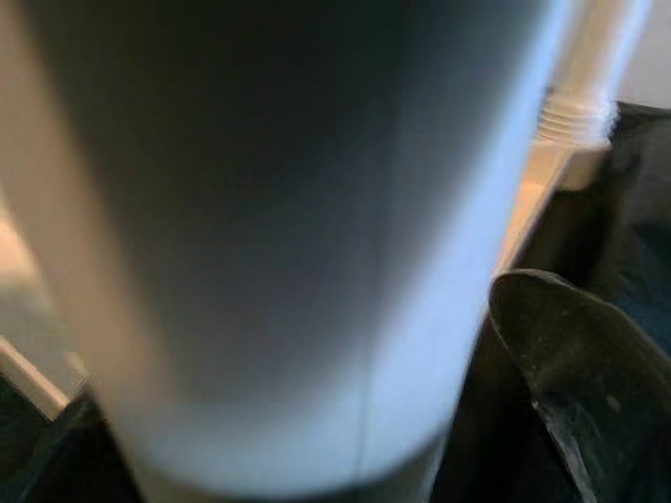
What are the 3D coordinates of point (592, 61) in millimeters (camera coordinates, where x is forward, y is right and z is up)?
(277, 170, 122)

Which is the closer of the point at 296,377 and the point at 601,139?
the point at 296,377

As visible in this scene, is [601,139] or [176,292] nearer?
[176,292]

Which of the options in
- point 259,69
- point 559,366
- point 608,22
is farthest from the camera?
point 608,22

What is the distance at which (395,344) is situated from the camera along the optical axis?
0.06 m

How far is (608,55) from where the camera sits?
0.899ft

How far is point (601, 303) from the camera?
67mm

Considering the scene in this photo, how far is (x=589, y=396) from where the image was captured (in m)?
0.06

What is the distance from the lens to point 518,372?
67 mm

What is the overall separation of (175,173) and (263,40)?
0.02 metres

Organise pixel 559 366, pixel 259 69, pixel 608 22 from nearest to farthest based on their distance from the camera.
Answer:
1. pixel 259 69
2. pixel 559 366
3. pixel 608 22

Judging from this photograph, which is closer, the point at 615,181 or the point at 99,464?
the point at 99,464

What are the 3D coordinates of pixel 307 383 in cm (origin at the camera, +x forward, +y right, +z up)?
(5.5, -0.3, -1.8)

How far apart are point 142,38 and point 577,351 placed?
7.2 centimetres

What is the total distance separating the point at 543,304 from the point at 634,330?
0.042ft

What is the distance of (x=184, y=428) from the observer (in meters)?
0.06

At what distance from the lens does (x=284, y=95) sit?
0.04 meters

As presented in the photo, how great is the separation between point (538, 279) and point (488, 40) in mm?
41

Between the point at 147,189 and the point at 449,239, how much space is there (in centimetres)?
5.0

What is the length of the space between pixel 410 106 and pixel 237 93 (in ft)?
0.06

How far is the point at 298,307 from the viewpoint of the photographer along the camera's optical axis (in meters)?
0.05

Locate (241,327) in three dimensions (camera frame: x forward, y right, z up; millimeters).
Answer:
(52, -11, -10)

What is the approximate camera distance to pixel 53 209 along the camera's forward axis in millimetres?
68
